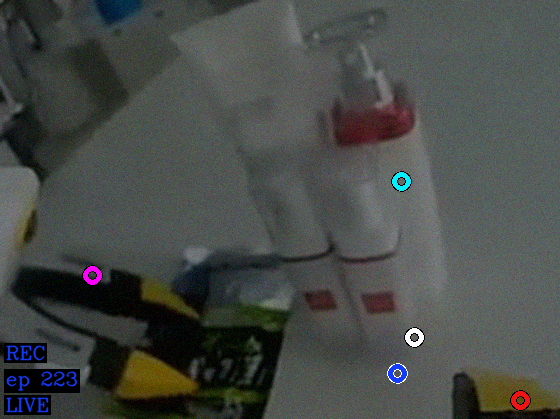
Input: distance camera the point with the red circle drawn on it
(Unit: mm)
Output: 82 millimeters.
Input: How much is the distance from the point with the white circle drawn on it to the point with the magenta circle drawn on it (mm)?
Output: 202 millimeters.
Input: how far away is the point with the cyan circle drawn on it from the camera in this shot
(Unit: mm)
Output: 200 millimeters.
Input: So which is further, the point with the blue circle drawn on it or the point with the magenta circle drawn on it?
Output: The point with the magenta circle drawn on it.
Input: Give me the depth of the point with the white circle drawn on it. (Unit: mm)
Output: 231 millimeters.
